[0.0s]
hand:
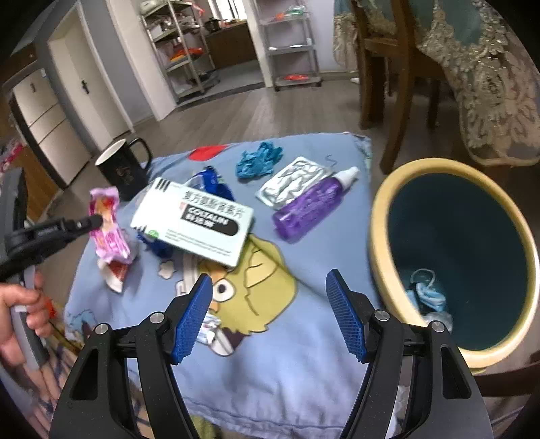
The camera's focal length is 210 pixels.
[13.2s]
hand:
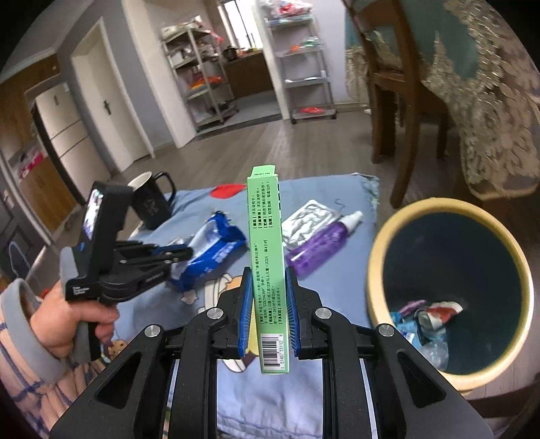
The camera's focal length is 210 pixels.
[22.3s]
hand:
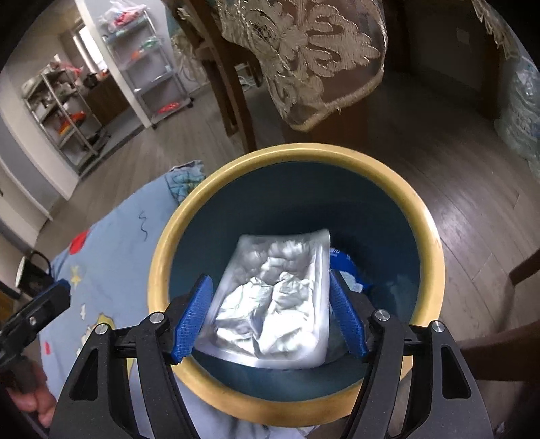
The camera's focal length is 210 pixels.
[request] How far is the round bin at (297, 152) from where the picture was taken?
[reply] 21.6 cm.
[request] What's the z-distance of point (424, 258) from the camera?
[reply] 12.4 cm.
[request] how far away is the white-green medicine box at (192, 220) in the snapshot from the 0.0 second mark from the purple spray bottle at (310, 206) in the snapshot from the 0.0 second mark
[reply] 12.7 cm.
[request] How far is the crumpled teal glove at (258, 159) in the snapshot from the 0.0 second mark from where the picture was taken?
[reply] 29.4 cm.
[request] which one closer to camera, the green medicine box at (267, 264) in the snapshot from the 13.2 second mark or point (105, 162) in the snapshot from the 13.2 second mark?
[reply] The green medicine box at (267, 264) in the snapshot from the 13.2 second mark.
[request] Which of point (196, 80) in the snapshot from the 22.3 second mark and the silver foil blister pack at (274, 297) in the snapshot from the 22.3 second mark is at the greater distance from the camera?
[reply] Point (196, 80) in the snapshot from the 22.3 second mark.
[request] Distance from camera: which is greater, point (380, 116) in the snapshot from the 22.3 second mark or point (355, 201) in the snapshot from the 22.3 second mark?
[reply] Point (380, 116) in the snapshot from the 22.3 second mark.
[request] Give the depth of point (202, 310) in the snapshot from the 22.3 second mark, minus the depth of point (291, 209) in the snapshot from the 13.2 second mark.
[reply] -25.5 cm.
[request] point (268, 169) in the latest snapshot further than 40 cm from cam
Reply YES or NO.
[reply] NO.
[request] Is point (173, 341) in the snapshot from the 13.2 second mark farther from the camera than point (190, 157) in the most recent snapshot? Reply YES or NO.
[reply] NO.
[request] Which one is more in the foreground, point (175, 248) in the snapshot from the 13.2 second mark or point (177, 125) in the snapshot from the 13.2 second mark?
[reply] Point (175, 248) in the snapshot from the 13.2 second mark.
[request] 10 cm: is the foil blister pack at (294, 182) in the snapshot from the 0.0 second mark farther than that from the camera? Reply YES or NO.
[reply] YES.
